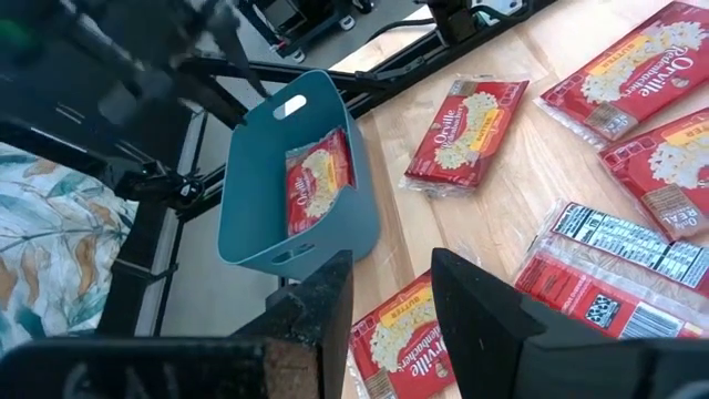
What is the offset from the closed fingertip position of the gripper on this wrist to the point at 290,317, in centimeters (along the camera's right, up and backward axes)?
(-2.2, -0.2, 4.5)

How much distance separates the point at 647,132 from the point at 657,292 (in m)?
0.155

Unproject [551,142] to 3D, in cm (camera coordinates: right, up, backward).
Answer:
(21.5, 6.6, -39.2)

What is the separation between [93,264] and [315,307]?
2392 mm

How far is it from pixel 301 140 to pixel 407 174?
0.690 feet

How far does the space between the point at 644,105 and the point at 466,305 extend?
38.4 centimetres

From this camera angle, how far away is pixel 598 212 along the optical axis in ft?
1.066

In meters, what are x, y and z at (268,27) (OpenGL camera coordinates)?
(-0.617, 1.229, -2.505)

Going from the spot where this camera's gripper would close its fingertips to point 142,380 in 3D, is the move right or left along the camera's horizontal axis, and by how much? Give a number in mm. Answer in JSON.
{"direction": "left", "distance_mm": 32}

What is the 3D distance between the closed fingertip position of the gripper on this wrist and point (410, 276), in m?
0.310

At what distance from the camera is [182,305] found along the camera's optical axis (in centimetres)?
204.3

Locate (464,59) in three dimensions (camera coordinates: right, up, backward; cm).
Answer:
(16.1, 21.2, -53.0)

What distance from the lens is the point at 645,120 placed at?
0.345 m

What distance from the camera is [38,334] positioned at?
162.5 cm

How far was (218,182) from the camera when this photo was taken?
2.343 feet

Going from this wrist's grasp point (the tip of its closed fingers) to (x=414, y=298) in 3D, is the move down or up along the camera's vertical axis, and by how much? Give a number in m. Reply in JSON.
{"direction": "down", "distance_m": 0.083}

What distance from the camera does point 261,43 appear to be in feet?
9.354

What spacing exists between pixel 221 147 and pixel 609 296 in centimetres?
280.0

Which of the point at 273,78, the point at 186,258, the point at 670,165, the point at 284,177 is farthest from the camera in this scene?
the point at 186,258

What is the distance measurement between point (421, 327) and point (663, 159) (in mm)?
266

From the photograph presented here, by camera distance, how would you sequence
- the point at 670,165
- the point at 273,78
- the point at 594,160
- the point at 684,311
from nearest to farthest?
the point at 684,311 → the point at 670,165 → the point at 594,160 → the point at 273,78

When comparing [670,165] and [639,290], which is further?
[670,165]

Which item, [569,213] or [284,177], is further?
[284,177]

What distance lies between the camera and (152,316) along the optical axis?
82.80 inches

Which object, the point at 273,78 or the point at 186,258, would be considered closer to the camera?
the point at 273,78

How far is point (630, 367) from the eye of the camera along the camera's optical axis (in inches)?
1.48

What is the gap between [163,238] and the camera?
7.941ft
